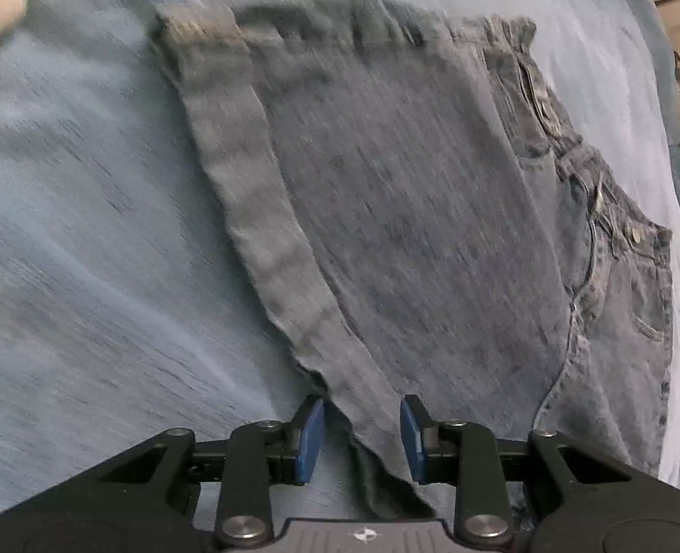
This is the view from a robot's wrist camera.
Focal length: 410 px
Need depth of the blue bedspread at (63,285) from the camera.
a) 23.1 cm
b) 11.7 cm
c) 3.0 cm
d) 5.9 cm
b

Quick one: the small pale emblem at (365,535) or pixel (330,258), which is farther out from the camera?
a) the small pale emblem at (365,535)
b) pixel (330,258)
b

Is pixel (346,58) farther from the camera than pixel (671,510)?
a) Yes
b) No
a

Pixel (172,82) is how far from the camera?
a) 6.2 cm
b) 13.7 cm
b

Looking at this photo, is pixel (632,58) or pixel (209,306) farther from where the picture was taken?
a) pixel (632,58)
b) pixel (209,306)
a

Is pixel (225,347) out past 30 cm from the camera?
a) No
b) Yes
a

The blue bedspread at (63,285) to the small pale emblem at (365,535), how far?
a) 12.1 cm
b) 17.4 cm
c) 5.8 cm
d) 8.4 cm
a

